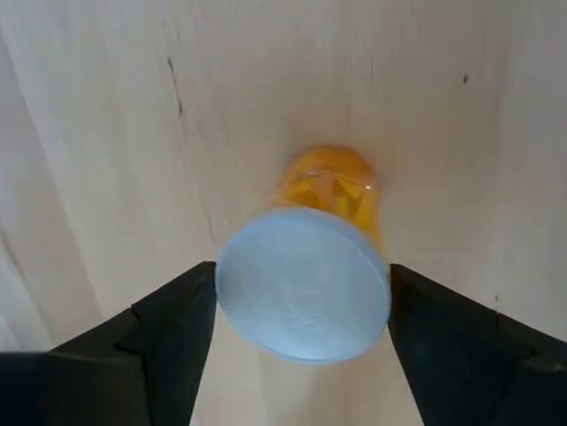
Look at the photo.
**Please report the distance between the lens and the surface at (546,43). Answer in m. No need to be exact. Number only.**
0.12

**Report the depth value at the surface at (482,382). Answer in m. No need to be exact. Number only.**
0.07

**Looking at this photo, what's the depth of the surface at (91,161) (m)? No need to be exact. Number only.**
0.17

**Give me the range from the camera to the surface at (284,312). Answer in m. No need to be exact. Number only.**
0.10

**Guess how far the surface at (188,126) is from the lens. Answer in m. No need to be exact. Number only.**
0.15

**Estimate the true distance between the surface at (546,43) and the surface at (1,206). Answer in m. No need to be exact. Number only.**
0.25

